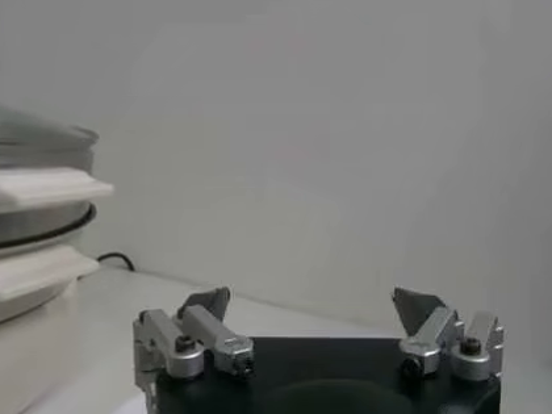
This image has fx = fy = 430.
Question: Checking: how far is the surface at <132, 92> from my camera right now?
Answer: Roughly 63.8cm from the viewpoint.

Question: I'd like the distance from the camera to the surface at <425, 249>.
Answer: Roughly 55.0cm.

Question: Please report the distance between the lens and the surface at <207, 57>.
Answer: Somewhere near 59.8cm.

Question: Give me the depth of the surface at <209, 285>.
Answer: Estimated at 64.5cm.

